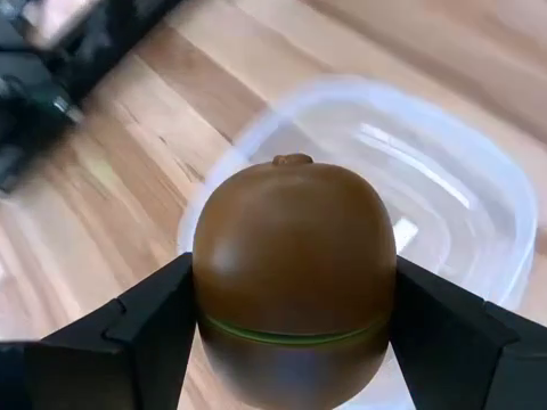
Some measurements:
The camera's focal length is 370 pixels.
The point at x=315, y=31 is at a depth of 30 centimetres.
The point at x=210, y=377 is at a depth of 24 centimetres.
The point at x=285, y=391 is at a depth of 8 centimetres.
